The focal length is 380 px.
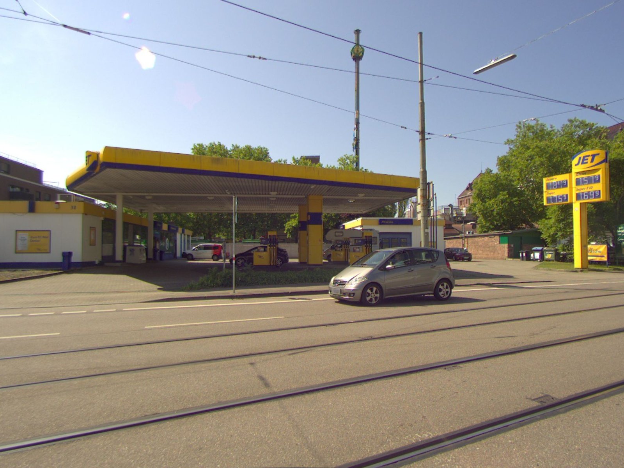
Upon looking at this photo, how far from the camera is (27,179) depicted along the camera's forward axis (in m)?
73.4

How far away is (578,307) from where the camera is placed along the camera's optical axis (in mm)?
9900

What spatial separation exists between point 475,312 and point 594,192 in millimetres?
23933

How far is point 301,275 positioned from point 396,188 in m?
8.96

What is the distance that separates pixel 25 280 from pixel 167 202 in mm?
16899

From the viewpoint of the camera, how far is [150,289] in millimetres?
14489

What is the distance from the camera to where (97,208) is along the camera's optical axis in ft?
74.7

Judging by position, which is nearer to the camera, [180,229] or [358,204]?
[358,204]

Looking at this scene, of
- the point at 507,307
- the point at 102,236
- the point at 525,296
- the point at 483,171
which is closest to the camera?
the point at 507,307

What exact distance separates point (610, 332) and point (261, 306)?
294 inches

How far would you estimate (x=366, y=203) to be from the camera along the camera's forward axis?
109ft

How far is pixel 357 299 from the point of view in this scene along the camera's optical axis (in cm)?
1133

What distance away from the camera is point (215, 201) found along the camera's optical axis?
101ft

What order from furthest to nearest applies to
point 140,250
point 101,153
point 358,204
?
1. point 358,204
2. point 140,250
3. point 101,153

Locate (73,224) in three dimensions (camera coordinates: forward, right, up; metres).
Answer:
(20.78, -13.17, 0.48)

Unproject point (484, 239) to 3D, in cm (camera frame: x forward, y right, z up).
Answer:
(5103, 2249, -73)

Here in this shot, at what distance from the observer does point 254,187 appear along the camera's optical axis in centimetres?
2325

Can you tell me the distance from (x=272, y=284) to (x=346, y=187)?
32.6 feet

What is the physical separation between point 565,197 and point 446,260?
72.3 ft

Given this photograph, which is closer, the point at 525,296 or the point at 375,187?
the point at 525,296

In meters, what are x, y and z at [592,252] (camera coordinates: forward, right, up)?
(29.50, 21.01, -1.36)

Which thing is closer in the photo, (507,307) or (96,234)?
(507,307)

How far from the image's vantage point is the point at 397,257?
11.2m
